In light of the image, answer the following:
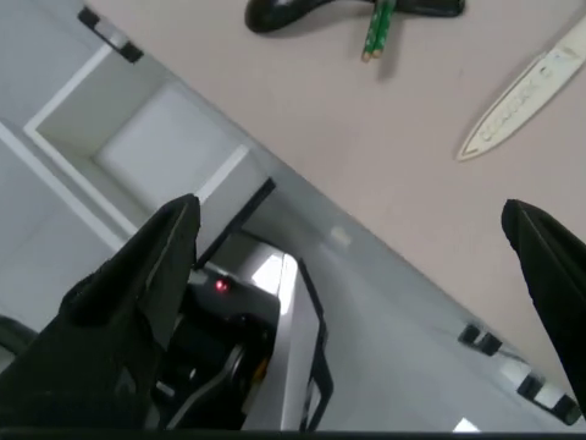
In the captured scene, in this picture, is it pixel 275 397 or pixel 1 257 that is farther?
pixel 1 257

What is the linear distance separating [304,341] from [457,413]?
0.425m

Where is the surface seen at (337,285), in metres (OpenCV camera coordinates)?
(0.115, 0.165, 1.001)

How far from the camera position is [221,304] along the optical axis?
854mm

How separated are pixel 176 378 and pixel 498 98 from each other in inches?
31.10

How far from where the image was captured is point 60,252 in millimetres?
1201

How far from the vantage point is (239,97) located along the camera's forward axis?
12.40 inches

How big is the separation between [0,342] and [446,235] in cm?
37.8

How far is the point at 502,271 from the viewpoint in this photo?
0.864ft

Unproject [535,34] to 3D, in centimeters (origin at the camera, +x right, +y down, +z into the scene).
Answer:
(19.7, -15.1, 30.4)

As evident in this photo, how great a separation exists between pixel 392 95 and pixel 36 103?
133.3 cm

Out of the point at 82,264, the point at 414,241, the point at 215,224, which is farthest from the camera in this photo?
the point at 82,264

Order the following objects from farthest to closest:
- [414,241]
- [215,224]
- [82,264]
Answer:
[82,264], [215,224], [414,241]

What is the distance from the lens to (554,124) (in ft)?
0.931

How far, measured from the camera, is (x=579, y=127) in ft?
0.925

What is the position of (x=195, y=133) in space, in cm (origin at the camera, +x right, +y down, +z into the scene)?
(-18.5, -16.7, 78.1)

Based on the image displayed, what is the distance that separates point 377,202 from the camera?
284 millimetres

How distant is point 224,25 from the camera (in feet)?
1.090

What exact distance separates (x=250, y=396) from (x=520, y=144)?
0.771m

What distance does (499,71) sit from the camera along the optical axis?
29.9 cm

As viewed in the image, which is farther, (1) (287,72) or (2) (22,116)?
(2) (22,116)

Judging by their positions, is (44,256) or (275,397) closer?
(275,397)

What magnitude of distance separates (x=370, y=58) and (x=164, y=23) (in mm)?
175
